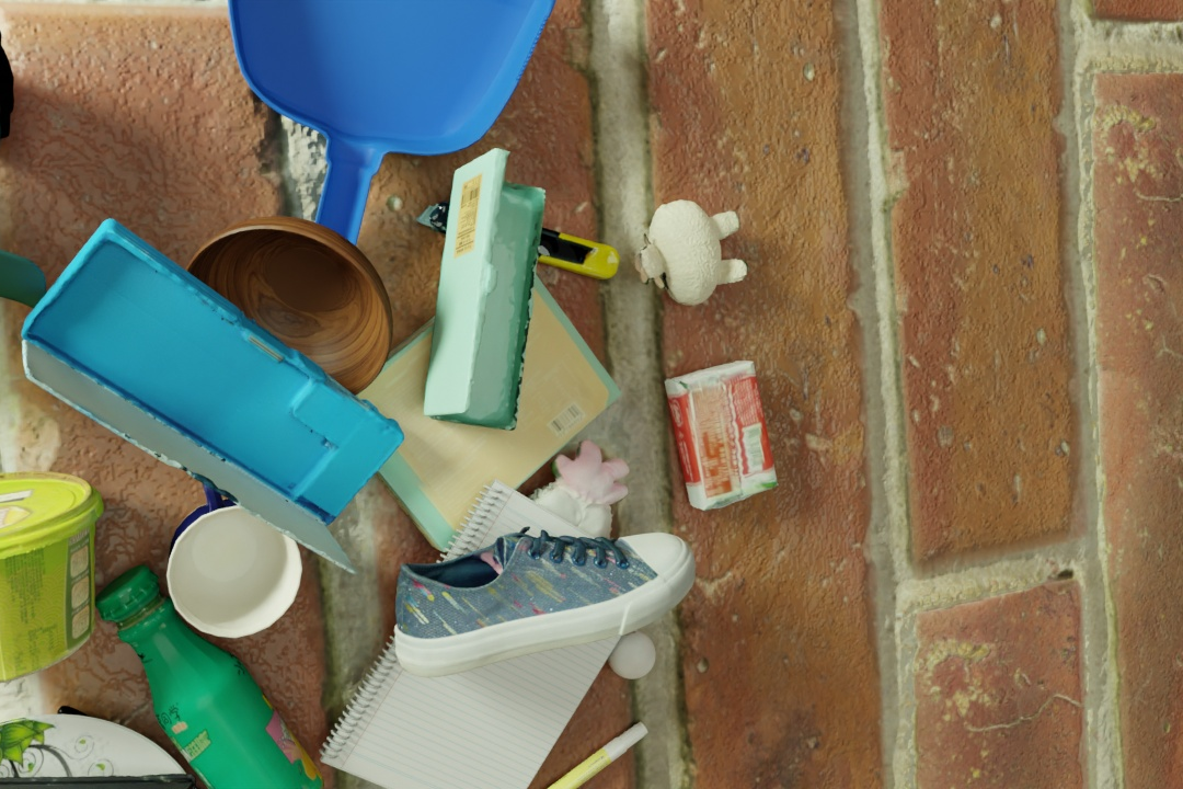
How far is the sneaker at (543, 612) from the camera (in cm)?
72.5
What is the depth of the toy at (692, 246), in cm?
83.1
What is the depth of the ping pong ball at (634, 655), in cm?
83.0
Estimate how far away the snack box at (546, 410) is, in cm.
77.9
